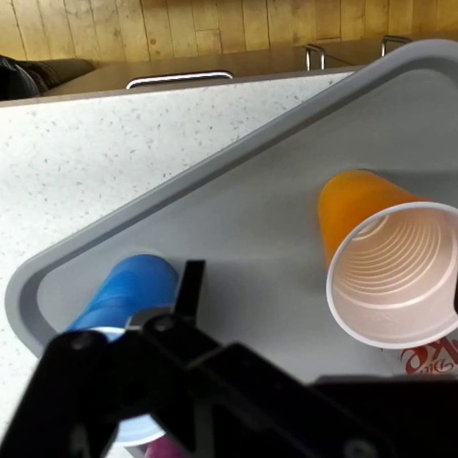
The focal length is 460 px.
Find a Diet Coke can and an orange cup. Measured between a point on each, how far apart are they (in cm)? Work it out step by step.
Diet Coke can: at (439, 358), depth ≈ 32.4 cm
Orange cup: at (397, 236), depth ≈ 34.9 cm
Difference across the image ≈ 8.7 cm
Depth difference = 34.9 - 32.4 = 2.5 cm
Distance = sqrt(difference across the image^2 + depth difference^2) = sqrt(8.7^2 + 2.5^2) = 9.1 cm
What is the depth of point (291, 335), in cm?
41.6
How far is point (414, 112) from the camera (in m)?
0.341
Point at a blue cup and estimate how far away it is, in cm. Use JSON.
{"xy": [140, 285], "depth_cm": 32.5}
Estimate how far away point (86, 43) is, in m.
1.125
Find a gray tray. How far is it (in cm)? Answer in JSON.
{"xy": [411, 121], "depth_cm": 34.4}
